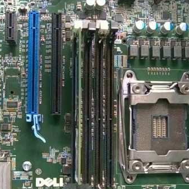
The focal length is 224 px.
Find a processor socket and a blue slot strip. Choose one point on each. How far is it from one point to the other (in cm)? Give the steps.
Processor socket: at (160, 125), depth ≈ 20.7 cm
Blue slot strip: at (34, 65), depth ≈ 19.6 cm
Gap in the image plane ≈ 12.7 cm
Depth gap = 20.7 − 19.6 = 1.1 cm
Distance = √(gap in the image plane² + depth gap²) = √(12.7² + 1.1²) = 12.7 cm
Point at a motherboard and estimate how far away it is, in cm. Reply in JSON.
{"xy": [15, 156], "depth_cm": 20.1}
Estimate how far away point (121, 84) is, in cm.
20.3
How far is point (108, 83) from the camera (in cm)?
20.5
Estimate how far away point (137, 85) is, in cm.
20.3
